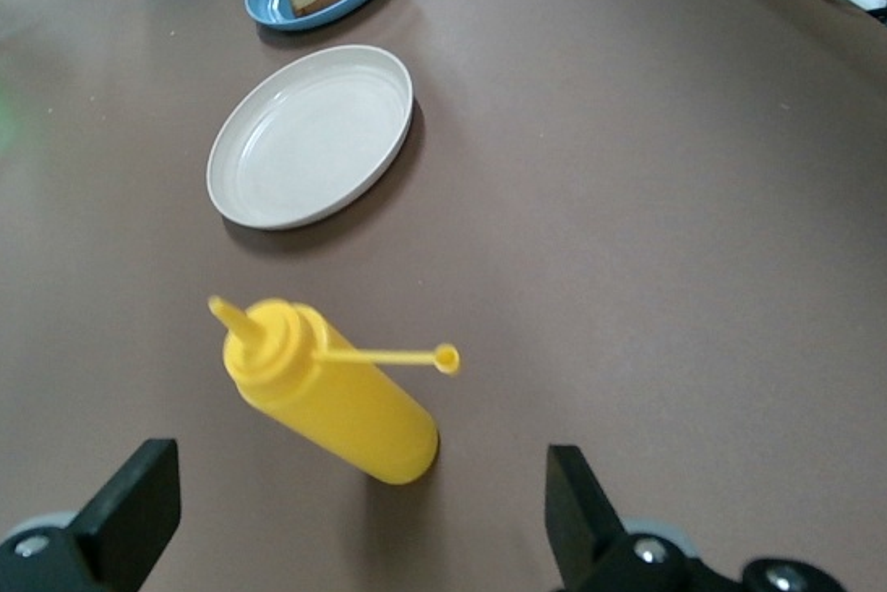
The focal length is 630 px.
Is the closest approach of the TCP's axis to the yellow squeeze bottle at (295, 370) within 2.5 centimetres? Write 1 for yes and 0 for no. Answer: 0
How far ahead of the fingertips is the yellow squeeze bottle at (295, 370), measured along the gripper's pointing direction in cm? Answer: 9.0 centimetres
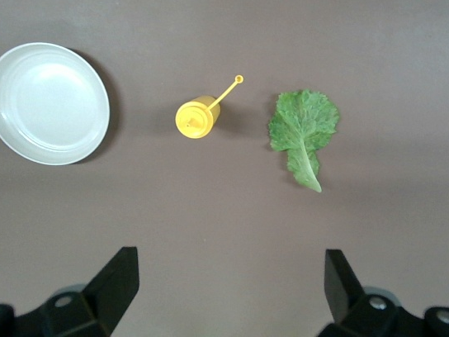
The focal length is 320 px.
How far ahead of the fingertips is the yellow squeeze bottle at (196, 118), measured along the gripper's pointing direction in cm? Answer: 24.1 centimetres
